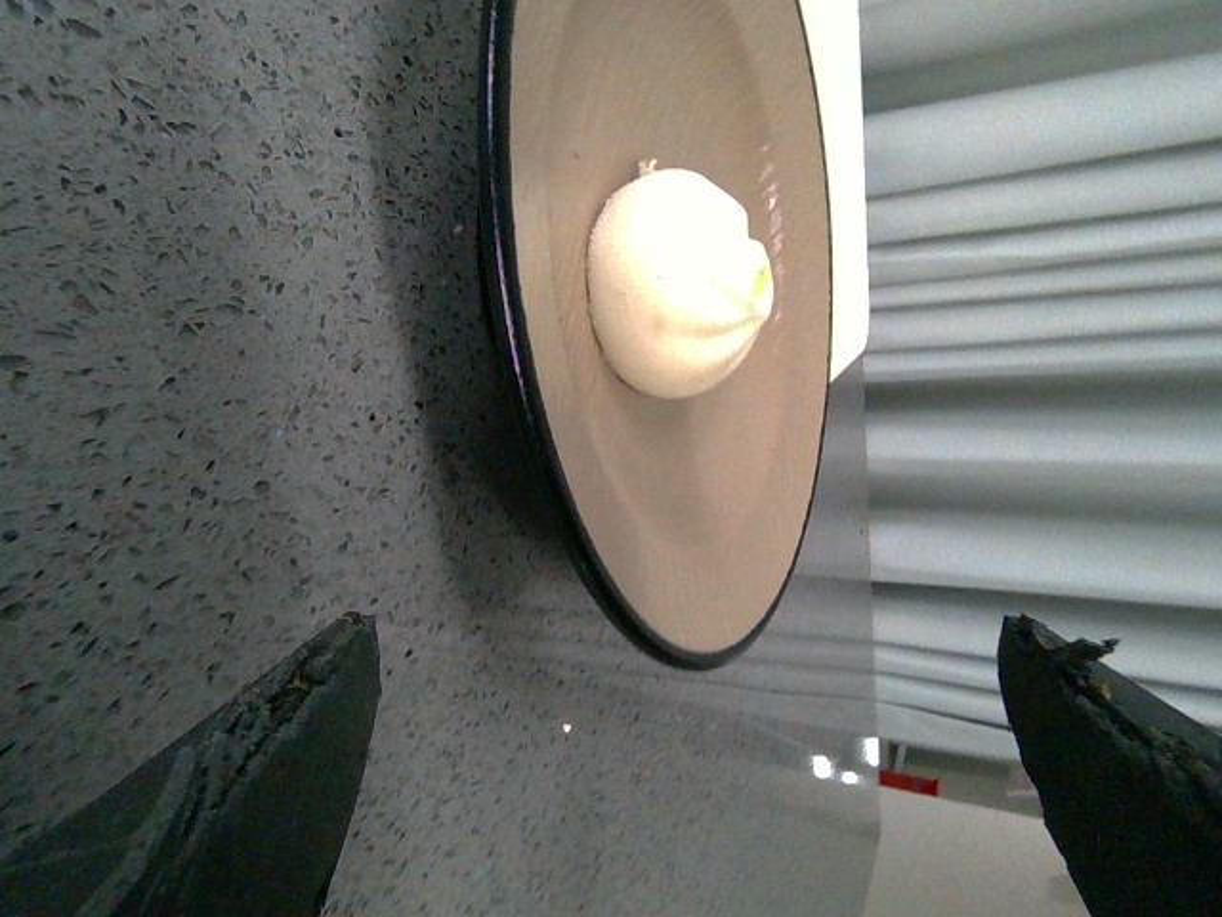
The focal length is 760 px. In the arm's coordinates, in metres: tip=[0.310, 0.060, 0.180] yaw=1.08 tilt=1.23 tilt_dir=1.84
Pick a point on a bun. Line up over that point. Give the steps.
Bun: pixel (674, 279)
Where the gripper would land: (258, 623)
Gap right in the image: about 0.057 m
Gap up in the image: about 0.078 m
Image right, in the arm's axes = (cos(yaw), sin(yaw)) = (cos(1.08), sin(1.08)) = (0.471, 0.882)
Image up, in the arm's axes = (-sin(yaw), cos(yaw)) = (-0.882, 0.471)
Move = gap right * image right + gap up * image up = 0.057 * (0.471, 0.882) + 0.078 * (-0.882, 0.471) = (-0.042, 0.087) m
Goal = tip + move = (0.310, 0.060) + (-0.042, 0.087) = (0.268, 0.147) m
Distance to move = sqrt((-0.042)^2 + 0.087^2) = 0.097 m
Lined up before moving (within 0.02 m)? 0.097 >= 0.02, so no
